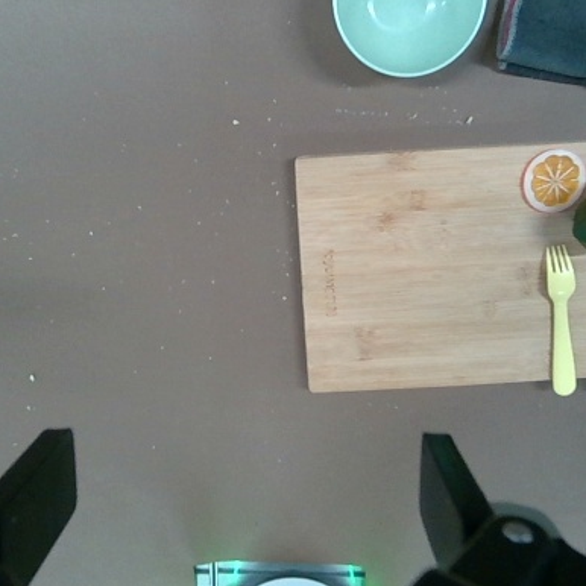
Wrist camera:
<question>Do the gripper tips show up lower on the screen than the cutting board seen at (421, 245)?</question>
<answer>Yes.</answer>
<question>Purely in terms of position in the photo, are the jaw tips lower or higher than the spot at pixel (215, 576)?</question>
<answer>Higher.</answer>
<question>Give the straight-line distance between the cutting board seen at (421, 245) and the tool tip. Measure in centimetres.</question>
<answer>40.8cm.</answer>
